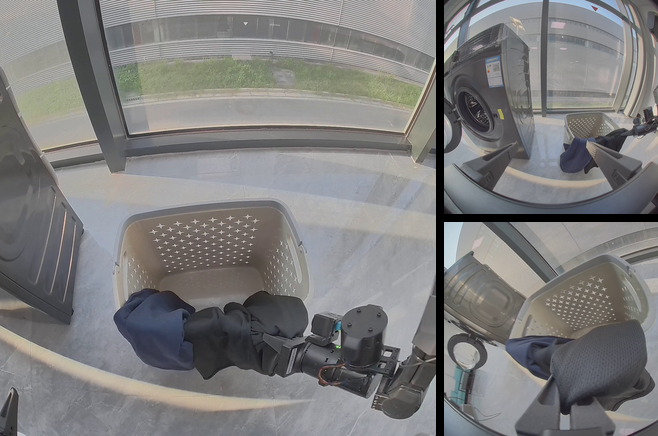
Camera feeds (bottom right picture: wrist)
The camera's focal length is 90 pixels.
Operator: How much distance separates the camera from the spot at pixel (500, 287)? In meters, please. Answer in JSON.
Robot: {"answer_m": 0.569}
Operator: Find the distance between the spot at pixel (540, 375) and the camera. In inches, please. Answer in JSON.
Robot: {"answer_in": 9.5}
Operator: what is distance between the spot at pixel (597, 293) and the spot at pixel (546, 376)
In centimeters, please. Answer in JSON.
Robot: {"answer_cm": 32.2}
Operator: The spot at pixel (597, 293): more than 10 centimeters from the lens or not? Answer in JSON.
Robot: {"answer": true}
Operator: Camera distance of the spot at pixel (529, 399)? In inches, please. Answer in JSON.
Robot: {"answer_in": 22.3}
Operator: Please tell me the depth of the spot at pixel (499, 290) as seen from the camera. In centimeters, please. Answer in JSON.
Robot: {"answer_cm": 56.4}
